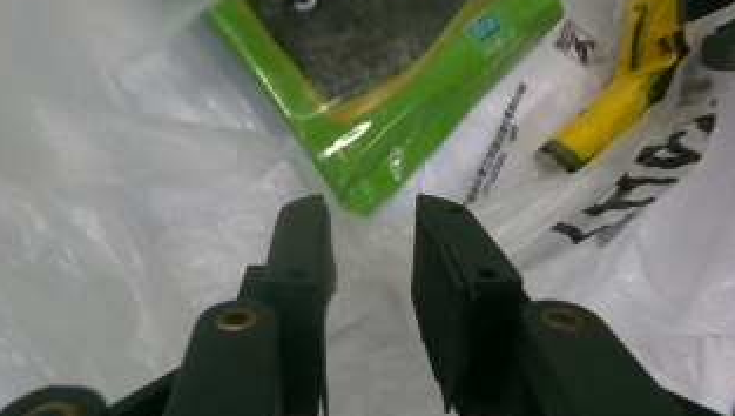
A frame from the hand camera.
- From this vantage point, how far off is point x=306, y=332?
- 7.5 centimeters
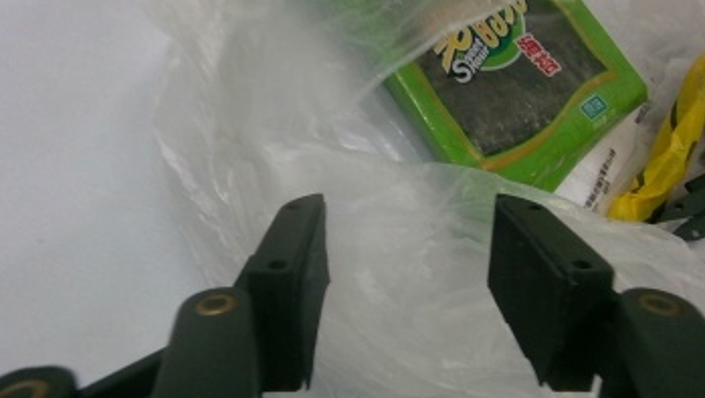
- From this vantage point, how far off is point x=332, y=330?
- 13.9 centimeters
